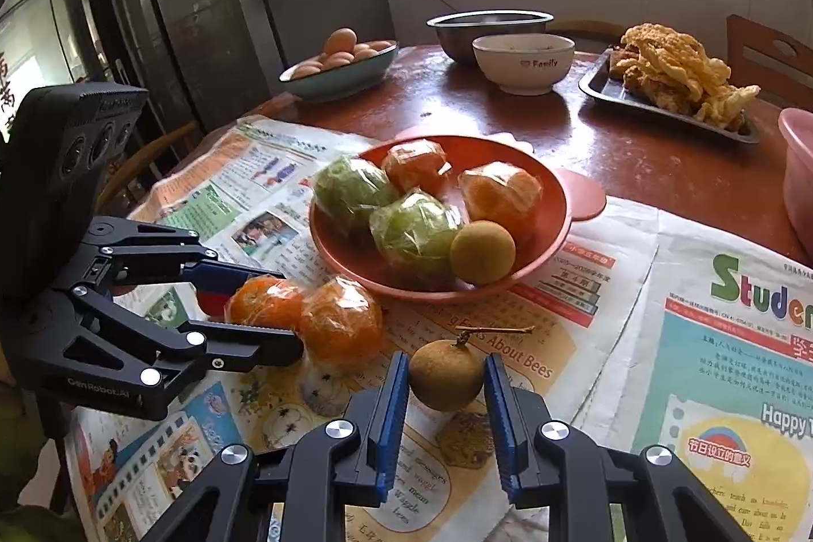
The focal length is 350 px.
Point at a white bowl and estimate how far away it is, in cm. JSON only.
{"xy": [524, 64], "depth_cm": 29.4}
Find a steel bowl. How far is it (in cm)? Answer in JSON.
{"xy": [457, 30], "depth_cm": 38.3}
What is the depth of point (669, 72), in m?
0.256
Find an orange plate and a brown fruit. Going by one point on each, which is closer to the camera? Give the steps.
Orange plate: pixel (353, 257), depth ≈ 18.2 cm
Brown fruit: pixel (445, 370), depth ≈ 11.1 cm
Depths: 11.1 < 18.2
Closer: brown fruit
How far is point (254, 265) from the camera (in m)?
0.212
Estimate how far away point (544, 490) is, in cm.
6.5
